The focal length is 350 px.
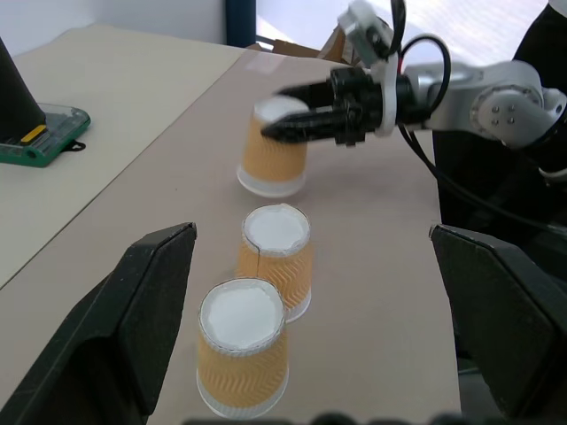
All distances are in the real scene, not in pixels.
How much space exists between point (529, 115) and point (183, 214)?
345 millimetres

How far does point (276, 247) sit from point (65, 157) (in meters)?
0.346

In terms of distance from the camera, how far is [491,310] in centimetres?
7.4

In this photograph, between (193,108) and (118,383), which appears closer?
(118,383)

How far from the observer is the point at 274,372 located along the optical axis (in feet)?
0.700

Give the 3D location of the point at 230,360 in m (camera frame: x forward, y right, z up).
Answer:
(0.189, -0.029, -0.081)

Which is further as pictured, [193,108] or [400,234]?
[193,108]

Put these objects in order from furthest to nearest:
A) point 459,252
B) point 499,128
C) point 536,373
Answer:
point 499,128 → point 459,252 → point 536,373

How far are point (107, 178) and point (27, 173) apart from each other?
0.093 m

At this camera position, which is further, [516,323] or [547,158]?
[547,158]

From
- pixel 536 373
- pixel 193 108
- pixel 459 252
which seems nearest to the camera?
pixel 536 373

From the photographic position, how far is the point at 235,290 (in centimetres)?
20.9

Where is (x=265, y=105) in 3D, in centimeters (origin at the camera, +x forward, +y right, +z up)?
(34.2, -1.8, 10.5)

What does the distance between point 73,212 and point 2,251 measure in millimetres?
71

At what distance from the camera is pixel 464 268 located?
0.282 feet

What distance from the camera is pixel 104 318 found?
0.197 feet

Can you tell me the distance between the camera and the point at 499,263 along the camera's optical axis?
0.073 metres

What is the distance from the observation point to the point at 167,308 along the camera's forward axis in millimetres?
79

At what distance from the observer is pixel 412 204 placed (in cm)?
41.3

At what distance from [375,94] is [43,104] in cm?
45.1

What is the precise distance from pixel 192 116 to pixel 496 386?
1.733 feet

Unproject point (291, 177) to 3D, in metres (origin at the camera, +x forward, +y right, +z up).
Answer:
(0.370, 0.009, 0.038)

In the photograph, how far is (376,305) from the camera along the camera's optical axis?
30.8cm
